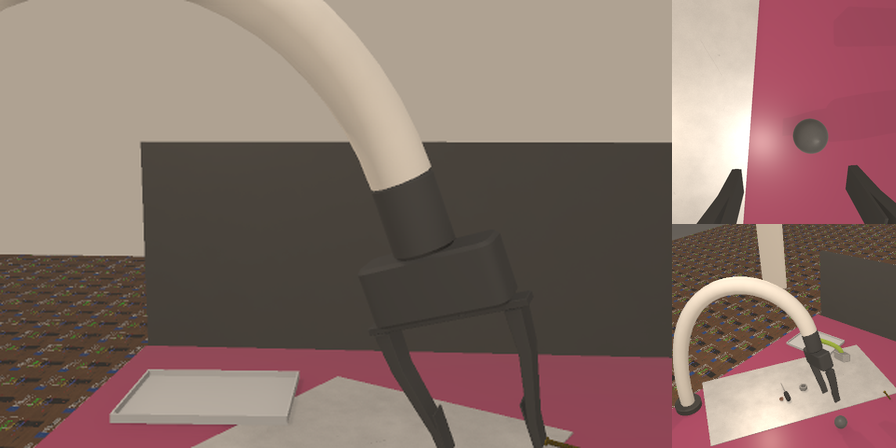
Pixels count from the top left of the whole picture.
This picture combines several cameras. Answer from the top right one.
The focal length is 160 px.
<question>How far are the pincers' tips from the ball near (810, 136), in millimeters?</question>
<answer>65 millimeters</answer>
